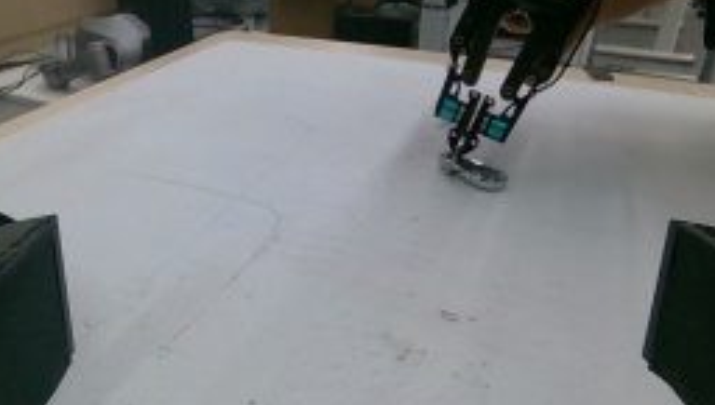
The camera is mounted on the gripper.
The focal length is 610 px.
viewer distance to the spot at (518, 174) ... 15.7 inches
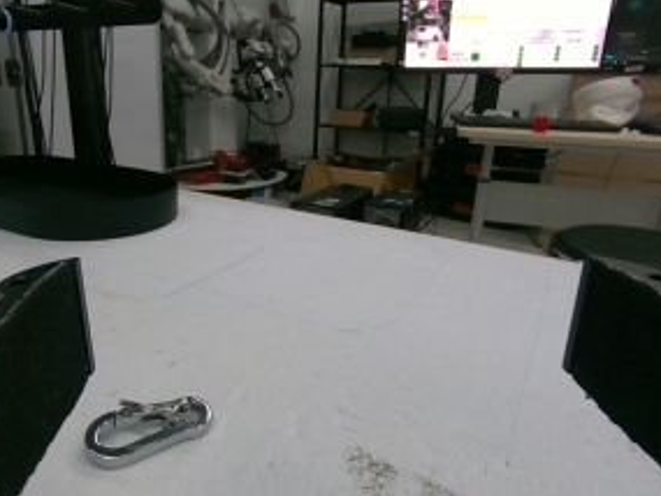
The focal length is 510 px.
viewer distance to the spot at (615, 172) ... 90.1 inches
